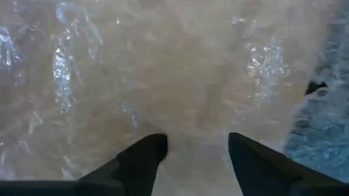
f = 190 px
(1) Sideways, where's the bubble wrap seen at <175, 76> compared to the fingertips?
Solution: left 1.1 cm
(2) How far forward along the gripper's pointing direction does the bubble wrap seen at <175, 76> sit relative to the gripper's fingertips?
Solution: roughly 0.7 cm
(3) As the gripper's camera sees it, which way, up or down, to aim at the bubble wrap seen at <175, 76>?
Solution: up
